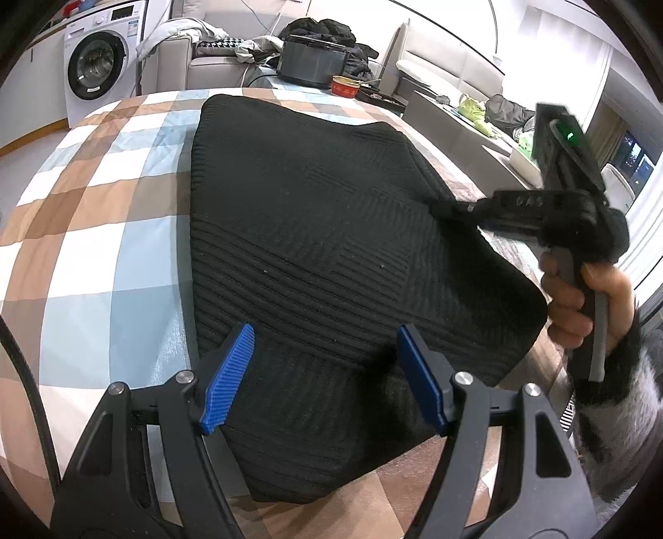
For this image, determine the depth of the dark grey lidded pot at (313, 60). Answer in inches. No need to be exact. Format: JSON

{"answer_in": 33}

Find out if the red round tin at (346, 86) is farther than 80 inches from the camera
Format: JSON

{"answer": false}

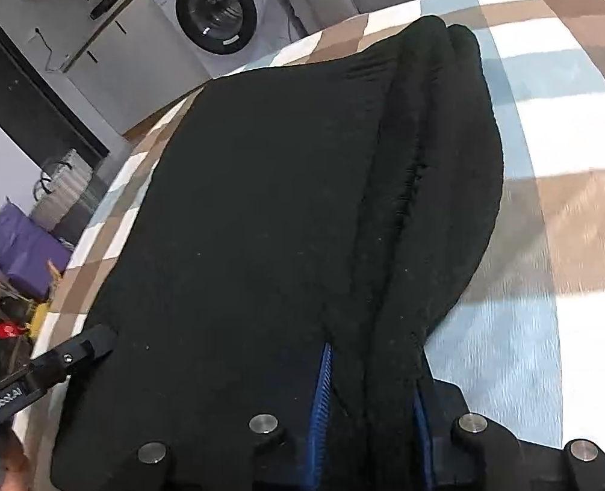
For this image, determine the depth of the spot at pixel (460, 184). Answer in inches. No need to be exact. Format: JSON

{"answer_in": 6}

Find out if the spot at pixel (72, 65) is farther than 70 inches from the camera
Format: JSON

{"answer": true}

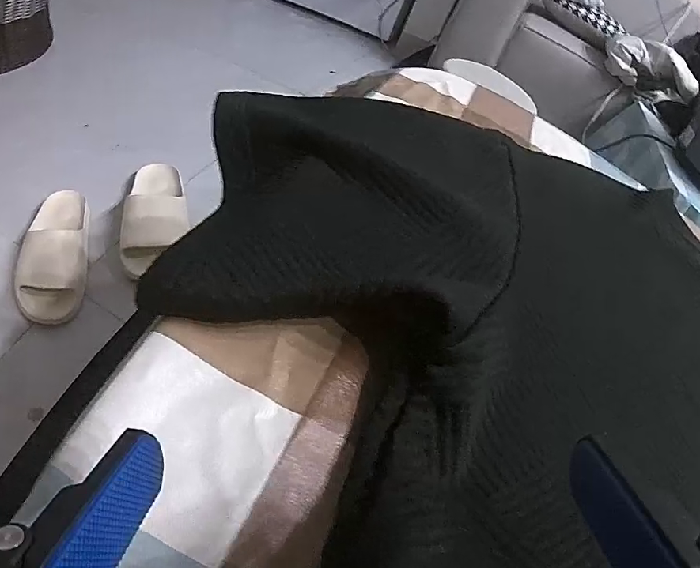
For this image, determine the depth of the checked desk at (189, 431). Answer in inches. No need to be exact. Format: JSON

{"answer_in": 7}

Find out if the black shirt at (577, 368) is farther than 20 inches from the camera
Format: JSON

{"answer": false}

